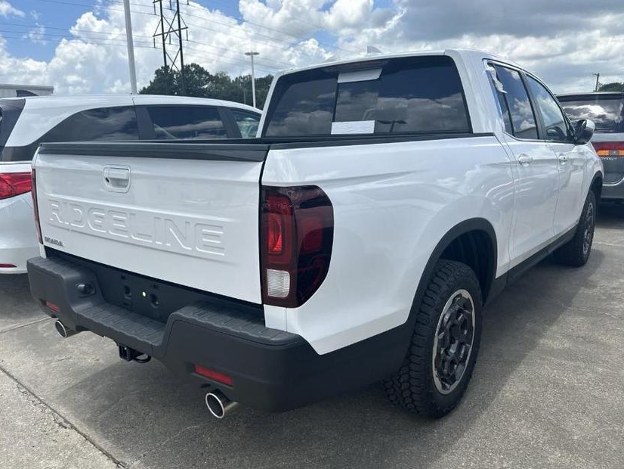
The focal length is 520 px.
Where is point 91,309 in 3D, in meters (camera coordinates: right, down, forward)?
(-1.11, 0.38, 2.60)

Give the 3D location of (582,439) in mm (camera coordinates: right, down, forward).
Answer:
(1309, 991, 2560)

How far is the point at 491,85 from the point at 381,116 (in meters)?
0.70

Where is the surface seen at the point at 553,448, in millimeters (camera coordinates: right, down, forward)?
(1140, 1008, 2491)

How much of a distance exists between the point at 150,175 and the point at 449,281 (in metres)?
1.46

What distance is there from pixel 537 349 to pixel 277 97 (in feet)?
8.41

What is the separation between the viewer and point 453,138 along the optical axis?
2.68 meters

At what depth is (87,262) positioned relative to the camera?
2.74 m

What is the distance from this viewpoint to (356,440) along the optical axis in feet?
8.48

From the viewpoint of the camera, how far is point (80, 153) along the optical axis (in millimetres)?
2610

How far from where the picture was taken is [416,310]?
2.35 m

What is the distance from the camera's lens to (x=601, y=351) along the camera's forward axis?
3528 mm

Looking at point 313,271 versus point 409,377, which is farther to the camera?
point 409,377

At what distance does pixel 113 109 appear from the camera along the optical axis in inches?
197

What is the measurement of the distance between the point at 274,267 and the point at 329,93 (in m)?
2.07

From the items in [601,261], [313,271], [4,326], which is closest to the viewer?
[313,271]

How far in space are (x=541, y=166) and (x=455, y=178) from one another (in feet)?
4.70

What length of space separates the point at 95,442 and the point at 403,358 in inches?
63.0

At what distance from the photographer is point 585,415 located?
9.06ft

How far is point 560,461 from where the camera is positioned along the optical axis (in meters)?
2.40

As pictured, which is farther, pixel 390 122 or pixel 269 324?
pixel 390 122

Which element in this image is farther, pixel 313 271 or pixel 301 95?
pixel 301 95

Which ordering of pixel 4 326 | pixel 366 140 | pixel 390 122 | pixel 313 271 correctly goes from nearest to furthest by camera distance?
pixel 313 271, pixel 366 140, pixel 390 122, pixel 4 326
